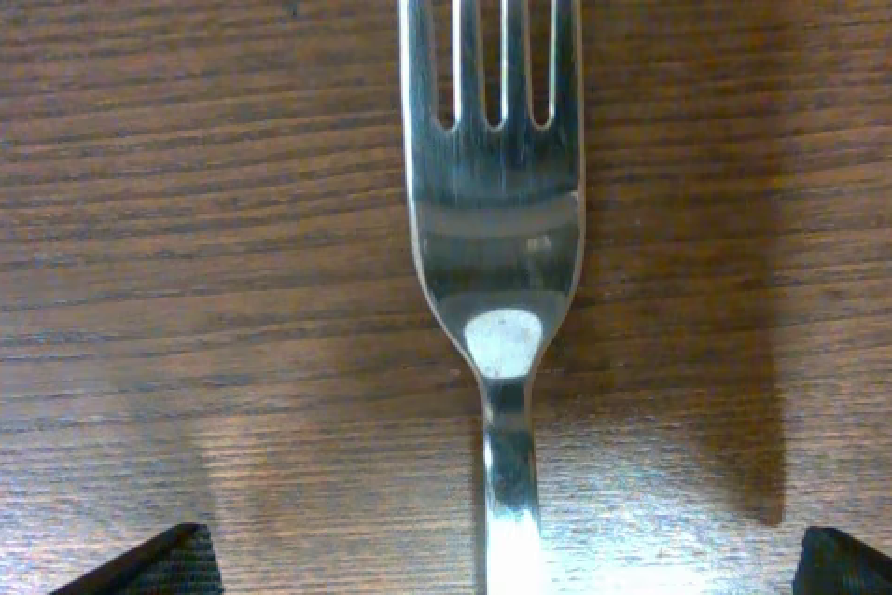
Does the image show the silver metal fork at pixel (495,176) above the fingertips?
yes
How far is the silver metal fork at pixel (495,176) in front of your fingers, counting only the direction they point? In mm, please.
16 millimeters
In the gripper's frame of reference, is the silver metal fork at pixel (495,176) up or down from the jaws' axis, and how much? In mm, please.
up by 56 millimeters
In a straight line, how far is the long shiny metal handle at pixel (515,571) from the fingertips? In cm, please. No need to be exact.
1 centimeter
